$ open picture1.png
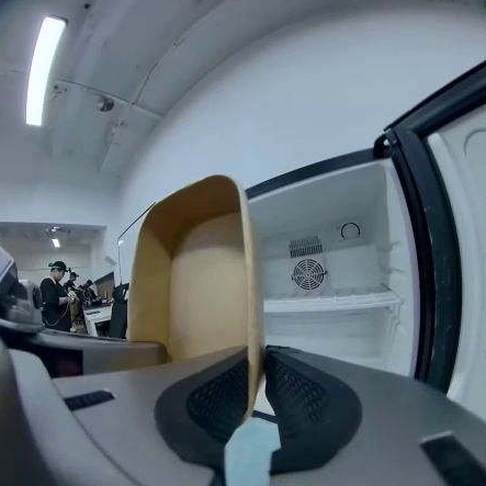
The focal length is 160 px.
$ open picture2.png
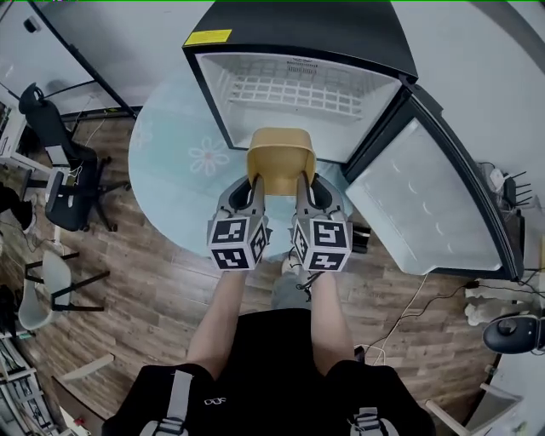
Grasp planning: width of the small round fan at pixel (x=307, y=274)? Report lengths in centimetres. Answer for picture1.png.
8.2 cm
